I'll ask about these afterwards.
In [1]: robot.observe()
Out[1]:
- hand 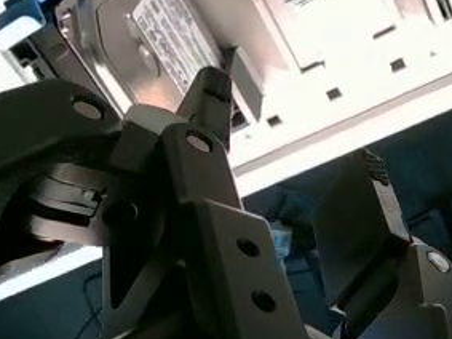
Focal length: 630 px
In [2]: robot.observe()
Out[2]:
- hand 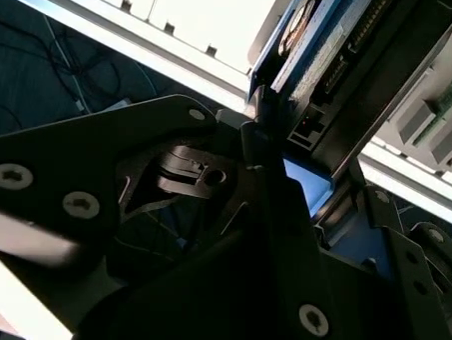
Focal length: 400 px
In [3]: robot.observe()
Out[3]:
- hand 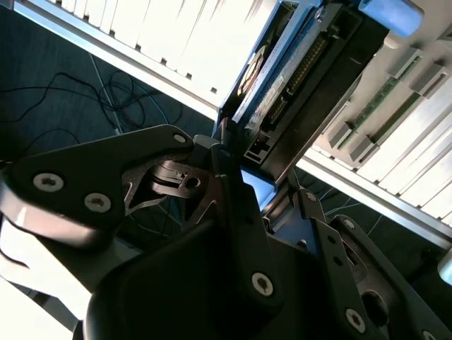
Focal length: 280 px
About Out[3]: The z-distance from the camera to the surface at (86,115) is 1.400 meters.
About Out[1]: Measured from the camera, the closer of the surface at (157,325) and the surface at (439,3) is the surface at (157,325).
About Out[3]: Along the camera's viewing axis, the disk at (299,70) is 0.115 meters out.
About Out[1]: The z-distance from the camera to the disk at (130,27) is 0.247 meters.
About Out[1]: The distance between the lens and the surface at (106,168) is 0.106 meters.
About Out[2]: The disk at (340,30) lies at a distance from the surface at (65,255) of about 0.100 meters.
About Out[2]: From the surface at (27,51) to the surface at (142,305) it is 1.453 meters.
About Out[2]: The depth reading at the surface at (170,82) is 1.279 meters.
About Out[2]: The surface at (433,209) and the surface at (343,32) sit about 0.321 meters from each other.
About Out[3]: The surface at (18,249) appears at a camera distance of 0.069 meters.
